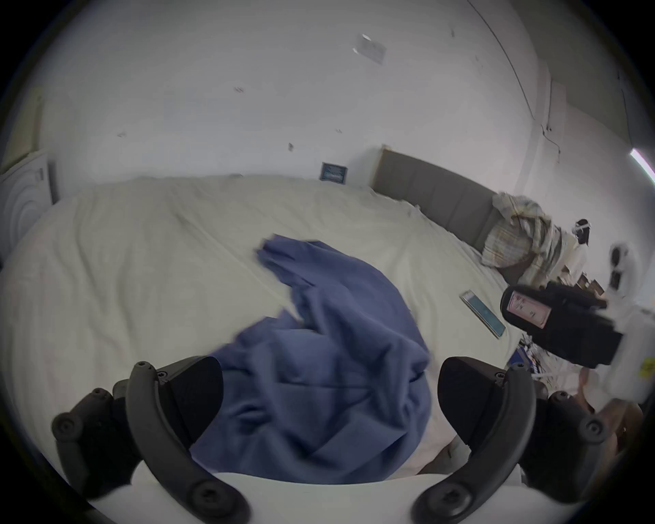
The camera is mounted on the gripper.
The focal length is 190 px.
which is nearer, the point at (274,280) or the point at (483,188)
point at (274,280)
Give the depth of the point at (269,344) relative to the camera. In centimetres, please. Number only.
20.8
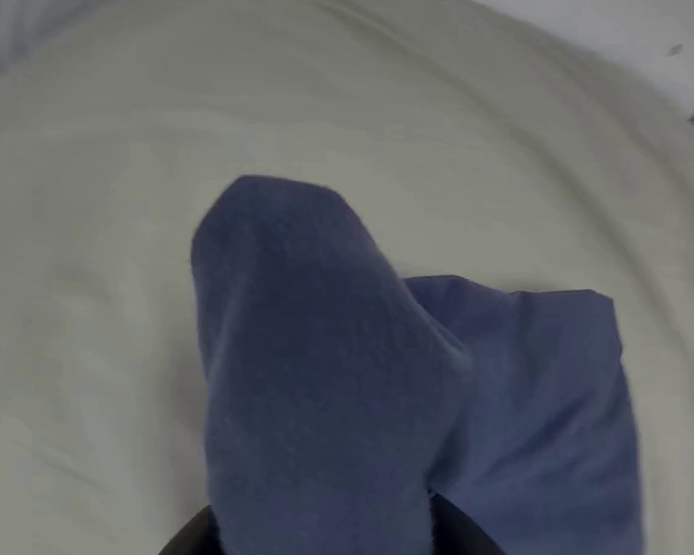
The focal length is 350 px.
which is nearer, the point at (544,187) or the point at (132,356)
point at (132,356)
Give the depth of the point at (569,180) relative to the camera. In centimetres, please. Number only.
25.1
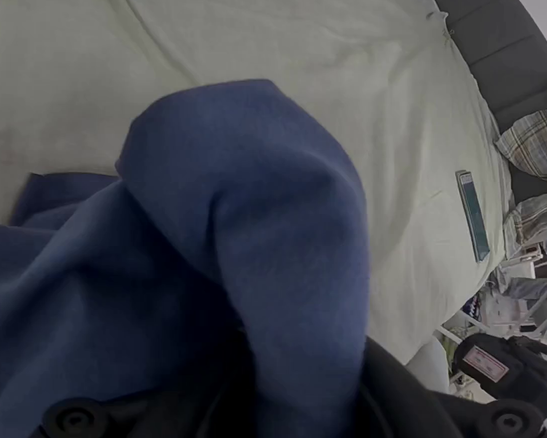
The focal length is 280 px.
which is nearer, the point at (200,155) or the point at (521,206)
point at (200,155)
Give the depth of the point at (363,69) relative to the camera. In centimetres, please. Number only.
29.8
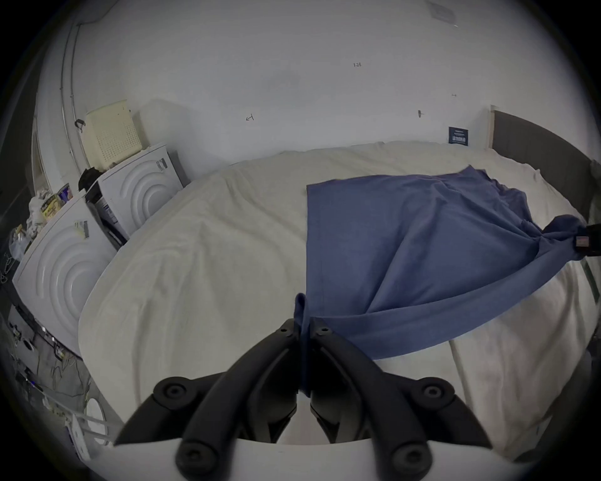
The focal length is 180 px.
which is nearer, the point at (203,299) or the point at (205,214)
point at (203,299)
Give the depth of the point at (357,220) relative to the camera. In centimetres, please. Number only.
27.3
